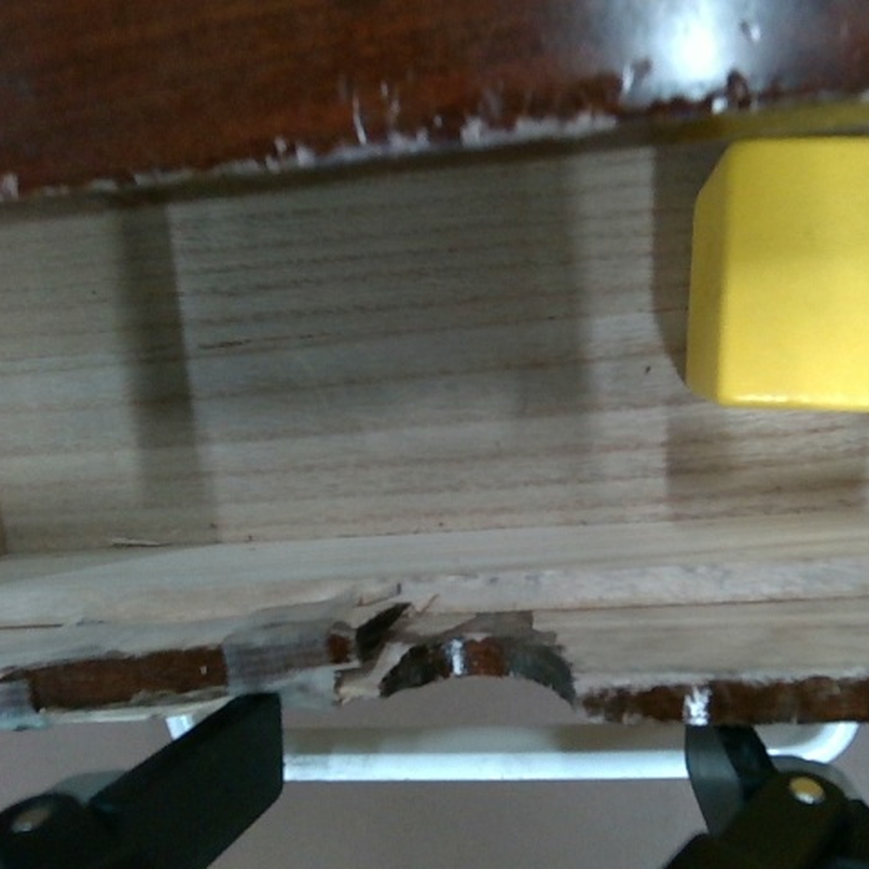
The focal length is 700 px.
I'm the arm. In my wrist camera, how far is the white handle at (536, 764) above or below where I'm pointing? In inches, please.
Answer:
down by 1.0 inches
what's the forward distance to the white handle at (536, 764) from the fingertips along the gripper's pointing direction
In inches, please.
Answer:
around 0.7 inches
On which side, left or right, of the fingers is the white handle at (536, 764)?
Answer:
right
